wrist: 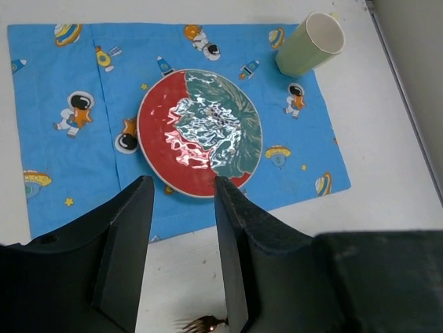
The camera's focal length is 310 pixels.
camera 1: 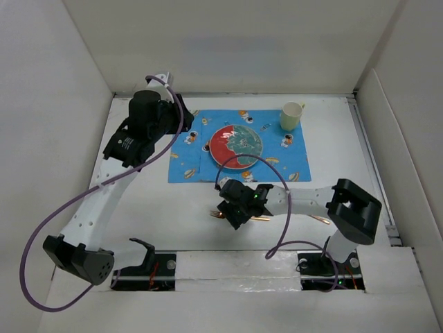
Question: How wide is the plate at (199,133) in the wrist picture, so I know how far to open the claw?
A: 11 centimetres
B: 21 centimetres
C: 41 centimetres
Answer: B

